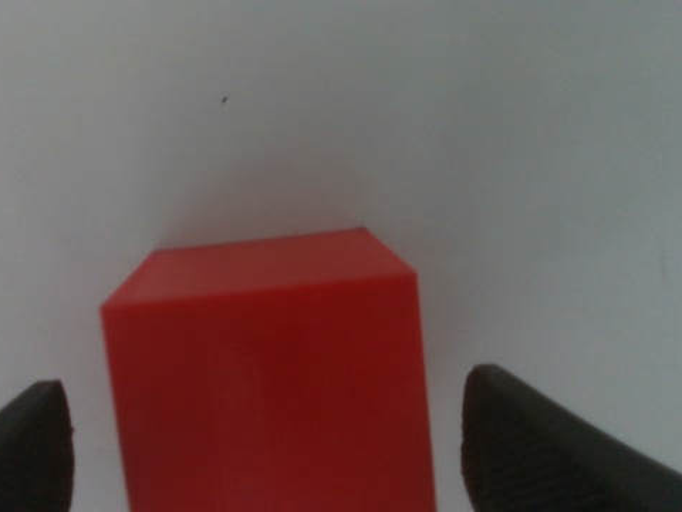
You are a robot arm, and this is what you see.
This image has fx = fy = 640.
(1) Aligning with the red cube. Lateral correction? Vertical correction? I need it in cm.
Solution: left 0.3 cm, up 1.3 cm
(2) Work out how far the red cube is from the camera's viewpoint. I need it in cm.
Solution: 10.7 cm
